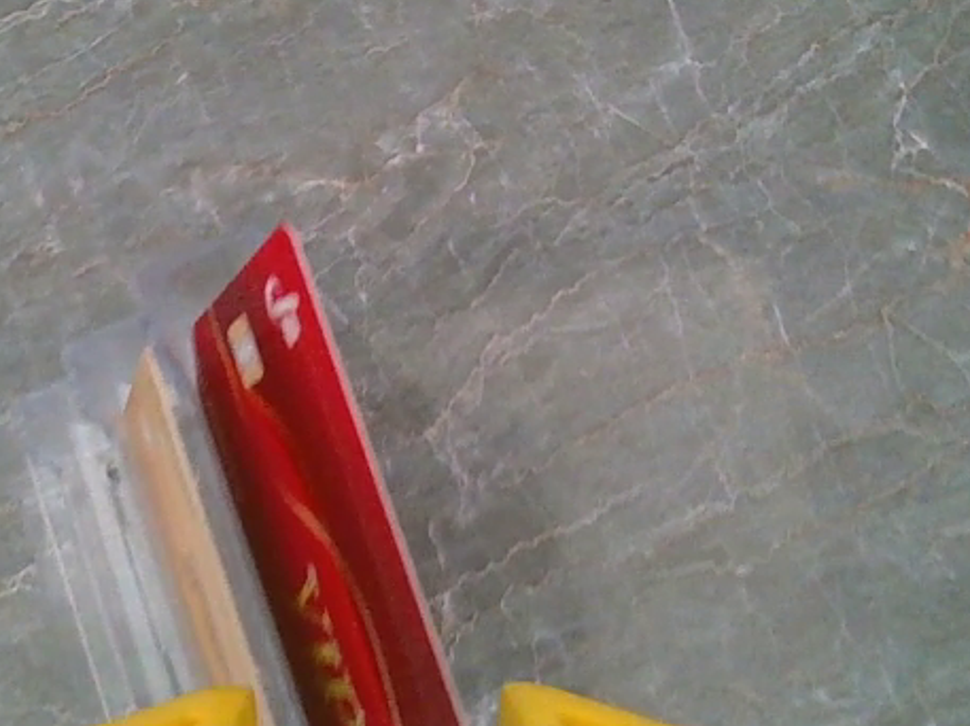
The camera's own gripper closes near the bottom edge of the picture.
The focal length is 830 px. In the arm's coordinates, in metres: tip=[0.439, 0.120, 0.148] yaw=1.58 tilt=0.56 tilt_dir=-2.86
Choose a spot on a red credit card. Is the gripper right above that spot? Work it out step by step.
Red credit card: at (330, 550)
Where the gripper would land: (402, 677)
Offset right in the picture: about -0.012 m
Offset up in the picture: about 0.016 m
Picture right, in the arm's axes = (cos(yaw), sin(yaw)) = (cos(1.58), sin(1.58)) = (-0.009, 1.000)
Picture up, in the arm's axes = (-sin(yaw), cos(yaw)) = (-1.000, -0.009)
Move = offset right * picture right + offset up * picture up = -0.012 * (-0.009, 1.000) + 0.016 * (-1.000, -0.009) = (-0.016, -0.012) m
New position = tip + move = (0.439, 0.120) + (-0.016, -0.012) = (0.423, 0.108) m
Length of the move = sqrt((-0.016)^2 + (-0.012)^2) = 0.02000 m
Lined up (within 0.02 m)? 0.02000 >= 0.02, so no
